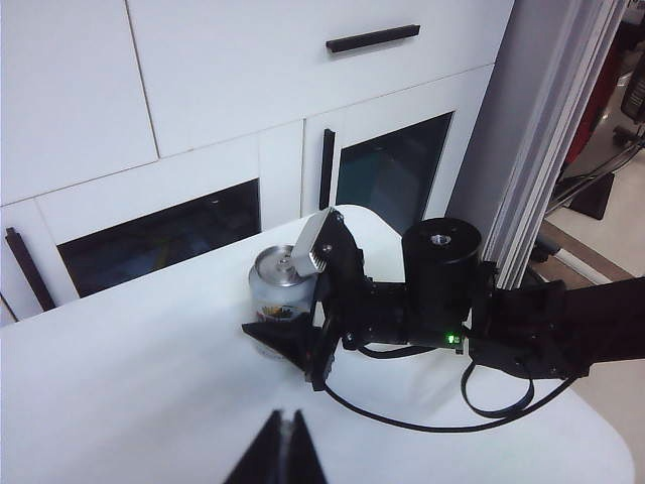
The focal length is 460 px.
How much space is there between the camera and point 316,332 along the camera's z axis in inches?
16.07

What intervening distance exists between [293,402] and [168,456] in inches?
4.72

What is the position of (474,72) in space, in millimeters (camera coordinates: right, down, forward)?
(247, -295, 793)

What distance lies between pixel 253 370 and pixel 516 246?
28.98 inches

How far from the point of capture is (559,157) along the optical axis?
0.864 meters

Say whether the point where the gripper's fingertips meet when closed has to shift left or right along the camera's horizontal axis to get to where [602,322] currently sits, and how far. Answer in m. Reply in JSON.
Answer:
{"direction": "right", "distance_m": 0.199}

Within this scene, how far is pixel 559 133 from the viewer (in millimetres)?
810

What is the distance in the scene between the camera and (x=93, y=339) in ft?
1.599

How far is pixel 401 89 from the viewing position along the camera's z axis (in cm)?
70.8

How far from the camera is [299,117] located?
62.0 cm

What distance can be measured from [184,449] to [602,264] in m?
1.784

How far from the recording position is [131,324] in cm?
50.5

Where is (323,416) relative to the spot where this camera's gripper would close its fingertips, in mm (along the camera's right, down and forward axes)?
(1, 130, 348)

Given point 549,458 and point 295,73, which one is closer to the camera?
point 549,458

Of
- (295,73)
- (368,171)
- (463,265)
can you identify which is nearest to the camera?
(463,265)

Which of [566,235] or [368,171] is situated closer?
[368,171]

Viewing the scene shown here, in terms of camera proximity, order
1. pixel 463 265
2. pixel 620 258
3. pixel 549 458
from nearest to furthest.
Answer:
pixel 463 265
pixel 549 458
pixel 620 258

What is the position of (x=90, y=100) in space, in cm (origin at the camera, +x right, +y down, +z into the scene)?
(-23.3, -13.8, 44.6)

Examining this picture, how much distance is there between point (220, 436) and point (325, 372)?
122mm

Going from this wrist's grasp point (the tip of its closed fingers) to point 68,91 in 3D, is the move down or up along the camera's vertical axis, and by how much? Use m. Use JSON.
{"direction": "up", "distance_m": 0.180}

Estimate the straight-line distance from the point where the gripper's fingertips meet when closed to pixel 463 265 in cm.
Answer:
27.4

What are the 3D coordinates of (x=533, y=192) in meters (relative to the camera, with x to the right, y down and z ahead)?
(0.398, -0.100, 0.903)

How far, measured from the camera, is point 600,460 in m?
0.432

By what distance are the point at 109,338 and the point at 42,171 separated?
0.183m

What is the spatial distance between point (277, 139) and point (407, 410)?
1.243 feet

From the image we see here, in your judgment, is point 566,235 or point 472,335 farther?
point 566,235

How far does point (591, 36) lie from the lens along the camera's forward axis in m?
0.681
